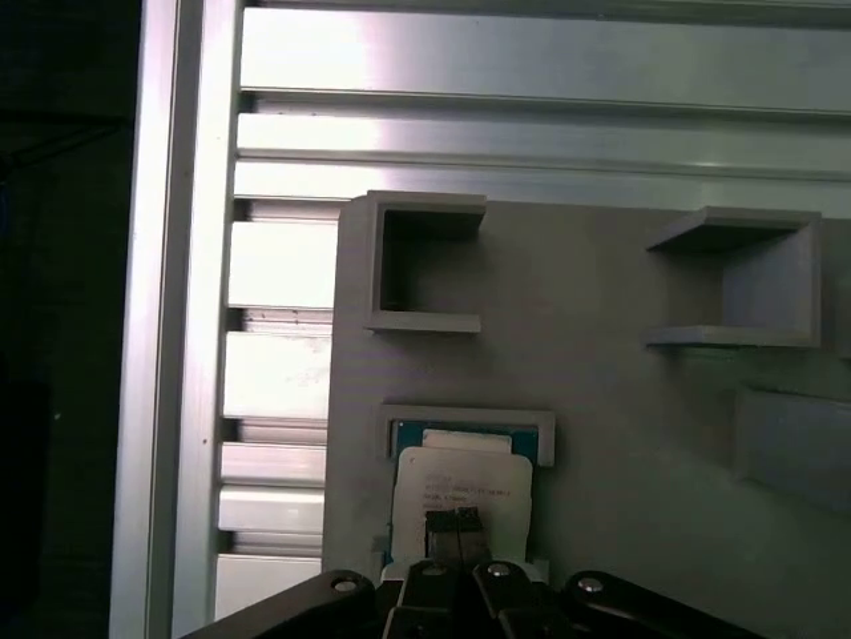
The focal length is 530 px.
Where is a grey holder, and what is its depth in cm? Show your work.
Pixel: (763, 253)
Opposite edges: (732, 344), (733, 209)
Span in pixels = √((733 - 732)² + (344 - 209)²) = 135 px
Physical span ≈ 3.8 cm
Distance from the camera = focal length · physical span / span in pixels = 530 · 3.8 / 135 = 14.9 cm
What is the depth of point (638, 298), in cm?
18.4
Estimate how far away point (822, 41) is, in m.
0.193
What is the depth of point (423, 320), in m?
0.145
